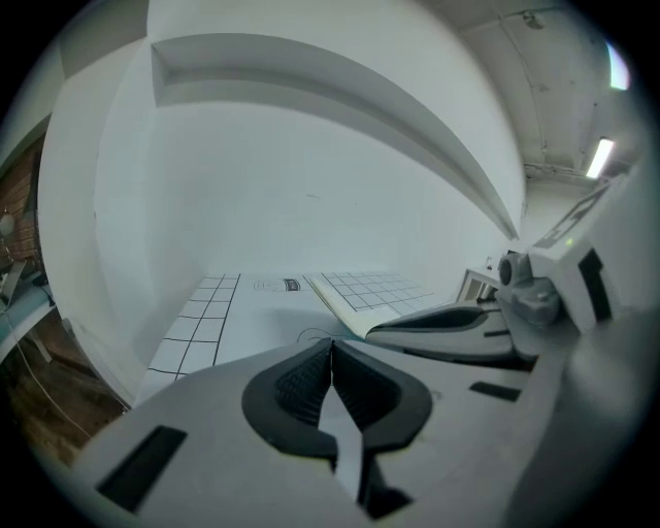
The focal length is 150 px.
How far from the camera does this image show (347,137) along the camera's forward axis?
1.576 ft

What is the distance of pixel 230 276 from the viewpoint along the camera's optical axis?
0.457 m

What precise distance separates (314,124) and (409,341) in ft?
2.076

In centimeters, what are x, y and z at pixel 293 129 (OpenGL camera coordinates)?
(-12.0, 43.8, -40.7)

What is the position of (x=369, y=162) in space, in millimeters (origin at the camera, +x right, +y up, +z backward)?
(156, 403, -545)

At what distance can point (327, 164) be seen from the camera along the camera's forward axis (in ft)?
1.608

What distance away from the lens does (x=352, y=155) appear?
1.675 ft

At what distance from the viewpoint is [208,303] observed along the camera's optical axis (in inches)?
12.12

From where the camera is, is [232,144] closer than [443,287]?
Yes

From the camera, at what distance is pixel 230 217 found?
16.76 inches

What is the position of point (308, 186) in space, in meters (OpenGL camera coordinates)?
(-0.072, 0.262, -0.492)

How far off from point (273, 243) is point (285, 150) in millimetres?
312

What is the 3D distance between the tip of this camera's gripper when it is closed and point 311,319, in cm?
23.5

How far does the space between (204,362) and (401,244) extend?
2.735 ft

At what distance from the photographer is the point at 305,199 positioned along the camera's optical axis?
503 millimetres

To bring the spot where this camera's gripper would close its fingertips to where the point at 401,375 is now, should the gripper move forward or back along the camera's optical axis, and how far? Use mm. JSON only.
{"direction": "back", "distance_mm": 53}

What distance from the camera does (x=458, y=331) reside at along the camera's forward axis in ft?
0.241

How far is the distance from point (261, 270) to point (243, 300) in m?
0.181

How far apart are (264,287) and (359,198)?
47.0cm

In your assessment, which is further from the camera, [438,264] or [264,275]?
[438,264]

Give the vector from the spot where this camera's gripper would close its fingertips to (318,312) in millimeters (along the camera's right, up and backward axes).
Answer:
(-36, -63, -244)

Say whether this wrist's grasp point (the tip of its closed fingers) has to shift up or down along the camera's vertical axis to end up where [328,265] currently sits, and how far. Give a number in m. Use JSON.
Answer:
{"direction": "up", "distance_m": 0.045}

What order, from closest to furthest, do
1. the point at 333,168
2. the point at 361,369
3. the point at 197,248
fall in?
the point at 361,369 → the point at 197,248 → the point at 333,168

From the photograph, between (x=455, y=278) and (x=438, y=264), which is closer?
(x=438, y=264)

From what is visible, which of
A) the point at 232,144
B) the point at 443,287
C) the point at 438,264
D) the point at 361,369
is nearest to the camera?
the point at 361,369

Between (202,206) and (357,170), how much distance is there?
547mm

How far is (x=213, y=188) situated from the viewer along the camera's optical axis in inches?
14.90
